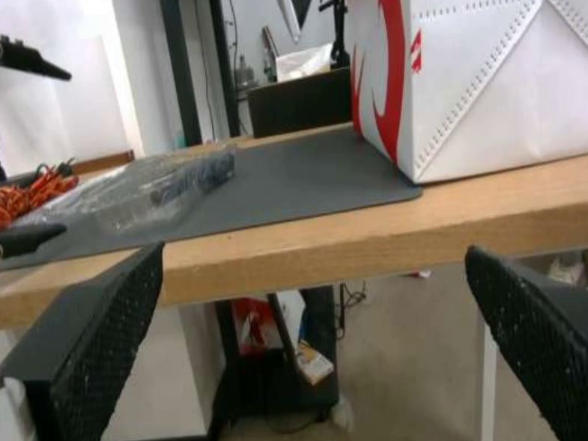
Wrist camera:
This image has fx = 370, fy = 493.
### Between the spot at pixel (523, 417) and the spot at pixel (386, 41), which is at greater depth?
The spot at pixel (523, 417).

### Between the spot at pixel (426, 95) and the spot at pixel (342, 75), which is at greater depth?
The spot at pixel (342, 75).

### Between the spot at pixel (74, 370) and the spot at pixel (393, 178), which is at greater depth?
The spot at pixel (393, 178).

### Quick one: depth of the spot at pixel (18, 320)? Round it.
28 cm.

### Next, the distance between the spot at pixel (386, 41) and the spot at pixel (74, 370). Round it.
33 cm.

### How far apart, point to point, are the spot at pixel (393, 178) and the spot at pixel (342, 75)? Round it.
43 cm.

